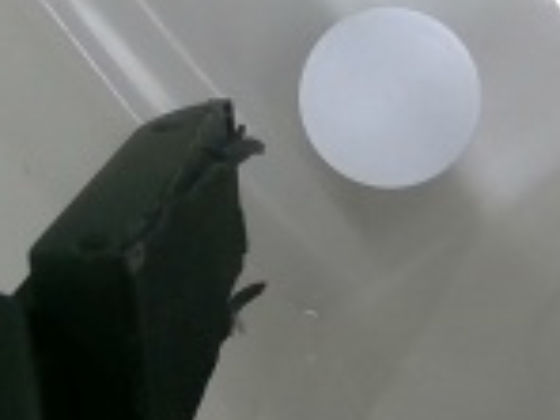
I'm wondering how far the spot at pixel (39, 100) is from the ball at (387, 100). (Unit: millimeters) Answer: around 90 mm
The ball at (387, 100) — depth, in millimeters? Answer: around 176 mm
From the camera's point of view, is the spot at pixel (319, 293) more than 200 mm away? Answer: yes
camera to the spot at pixel (486, 5) distance pls
(Unit: millimeters) Answer: around 224 mm
At what distance from the camera does the spot at pixel (225, 85) appear, in millimeters? Answer: around 241 mm
Between the spot at pixel (225, 85) and the spot at pixel (92, 111), what's the distance, in millimeters? Answer: around 37 mm
Tell me the distance from the camera to the spot at pixel (372, 217). (Unit: millimeters) Answer: around 242 mm
camera to the spot at pixel (39, 100) distance pls
(Unit: millimeters) Answer: around 214 mm
